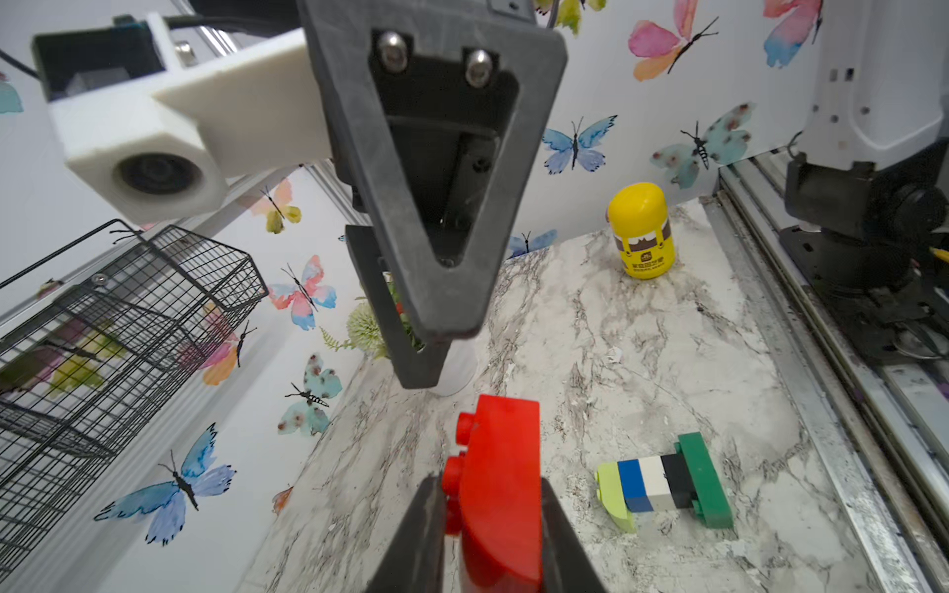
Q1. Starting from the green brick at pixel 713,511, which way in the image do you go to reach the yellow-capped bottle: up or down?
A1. up

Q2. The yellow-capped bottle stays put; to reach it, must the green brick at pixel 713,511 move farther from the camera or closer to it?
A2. farther

